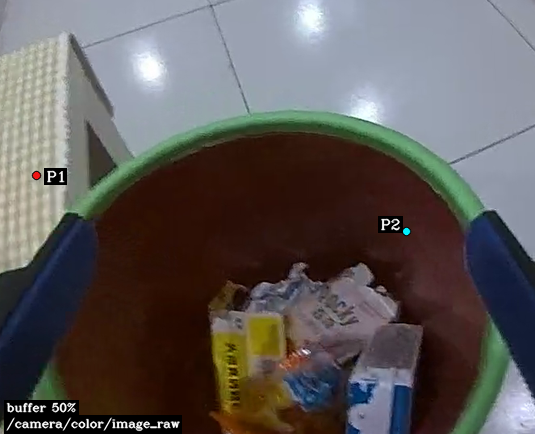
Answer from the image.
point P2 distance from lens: 30.3 centimetres
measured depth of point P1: 32.4 centimetres
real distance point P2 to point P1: 25.1 centimetres
